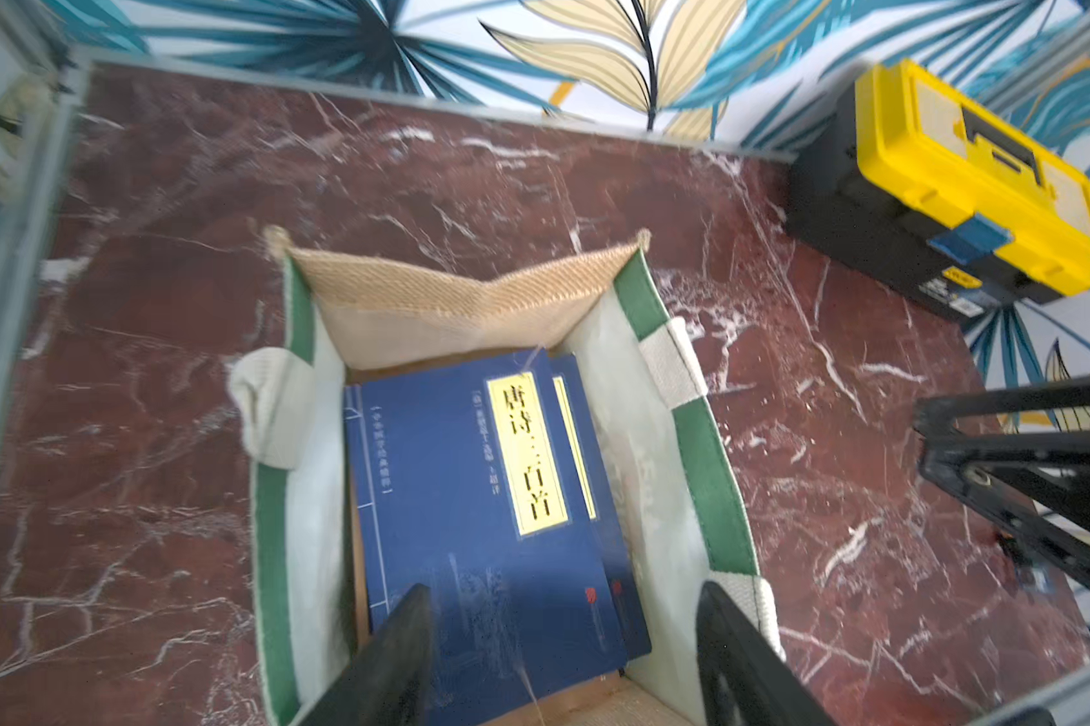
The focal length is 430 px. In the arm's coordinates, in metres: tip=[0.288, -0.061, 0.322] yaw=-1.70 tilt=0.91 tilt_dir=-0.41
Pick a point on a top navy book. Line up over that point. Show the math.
Top navy book: pixel (467, 558)
Spot straight below the gripper: (457, 567)
Error right in the picture ~ 0.007 m
Error up in the picture ~ 0.004 m
Picture right, in the arm's axes = (cos(yaw), sin(yaw)) = (cos(-1.70), sin(-1.70)) = (-0.129, -0.992)
Picture up, in the arm's axes = (-sin(yaw), cos(yaw)) = (0.992, -0.129)
Move = error right * picture right + error up * picture up = 0.007 * (-0.129, -0.992) + 0.004 * (0.992, -0.129) = (0.003, -0.007) m
Goal = tip + move = (0.288, -0.061) + (0.003, -0.007) = (0.291, -0.068) m
Length of the move = sqrt(0.003**2 + (-0.007)**2) = 0.008 m
Lined up to begin with (within 0.02 m)? 0.008 < 0.02, so yes
